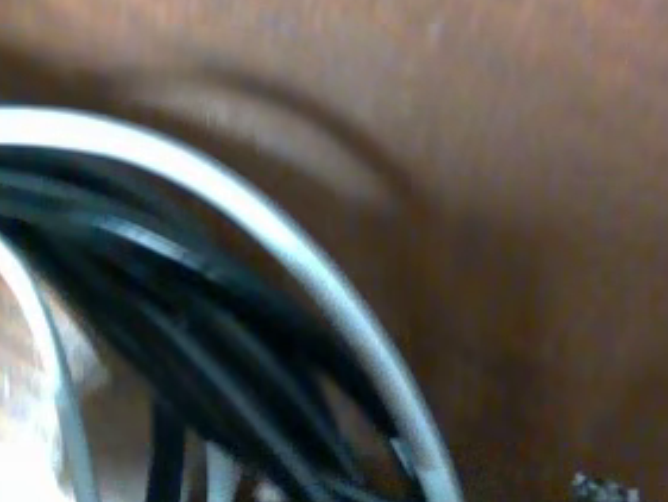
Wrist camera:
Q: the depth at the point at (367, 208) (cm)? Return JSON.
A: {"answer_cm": 9.8}
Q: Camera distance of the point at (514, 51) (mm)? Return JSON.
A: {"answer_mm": 94}
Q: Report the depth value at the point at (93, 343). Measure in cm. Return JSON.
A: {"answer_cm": 10.4}
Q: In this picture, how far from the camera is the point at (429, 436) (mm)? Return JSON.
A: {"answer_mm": 93}
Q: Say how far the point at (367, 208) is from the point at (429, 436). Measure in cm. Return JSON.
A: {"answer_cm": 2.9}
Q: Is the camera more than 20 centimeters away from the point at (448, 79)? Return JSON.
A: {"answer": false}
